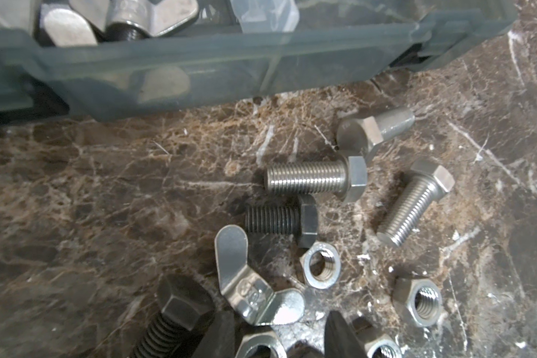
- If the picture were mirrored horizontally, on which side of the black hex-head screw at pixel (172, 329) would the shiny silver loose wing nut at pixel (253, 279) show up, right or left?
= left
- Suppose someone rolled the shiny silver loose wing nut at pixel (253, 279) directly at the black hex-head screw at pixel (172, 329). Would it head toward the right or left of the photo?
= left
